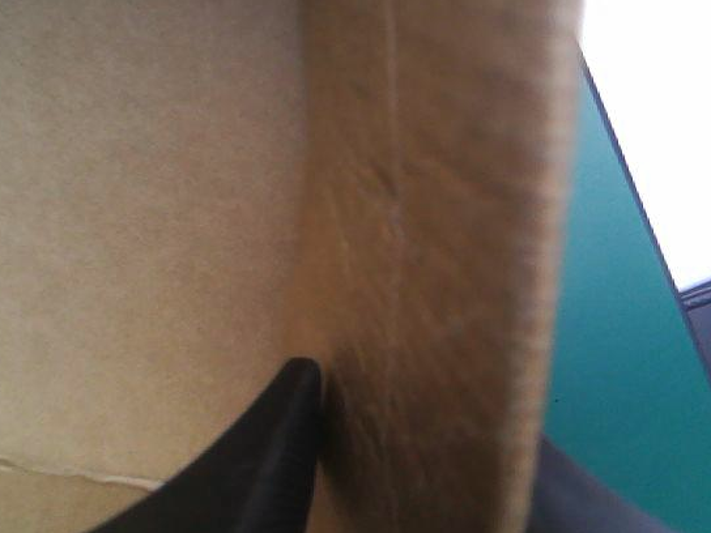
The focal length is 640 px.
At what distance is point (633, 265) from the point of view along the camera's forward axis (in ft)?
0.789

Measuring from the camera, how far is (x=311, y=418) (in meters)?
0.108

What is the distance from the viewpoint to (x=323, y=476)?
0.445 ft

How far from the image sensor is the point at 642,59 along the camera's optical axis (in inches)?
9.42

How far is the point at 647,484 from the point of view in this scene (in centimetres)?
25.8

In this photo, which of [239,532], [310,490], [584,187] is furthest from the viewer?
[584,187]

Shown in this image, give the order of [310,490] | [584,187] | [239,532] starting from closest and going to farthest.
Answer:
[239,532], [310,490], [584,187]

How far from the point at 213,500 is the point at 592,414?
209mm

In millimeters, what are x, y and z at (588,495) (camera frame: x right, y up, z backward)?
(28, -27, -77)

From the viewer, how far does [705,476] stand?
0.258 m

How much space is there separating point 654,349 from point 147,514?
0.222m

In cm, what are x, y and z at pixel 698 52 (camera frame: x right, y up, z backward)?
(13.0, 8.1, -24.0)

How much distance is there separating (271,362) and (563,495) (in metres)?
0.109

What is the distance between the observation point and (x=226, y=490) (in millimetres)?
78

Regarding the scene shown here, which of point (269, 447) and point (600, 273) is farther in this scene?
point (600, 273)

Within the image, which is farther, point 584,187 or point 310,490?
point 584,187

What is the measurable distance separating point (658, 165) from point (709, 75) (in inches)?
1.51

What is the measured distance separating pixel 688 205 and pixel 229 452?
0.226 metres

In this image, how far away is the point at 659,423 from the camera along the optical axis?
9.97 inches

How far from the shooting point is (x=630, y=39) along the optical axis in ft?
0.779

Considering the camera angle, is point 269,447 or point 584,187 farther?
point 584,187

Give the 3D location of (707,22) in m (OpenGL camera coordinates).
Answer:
(0.133, 0.092, -0.237)
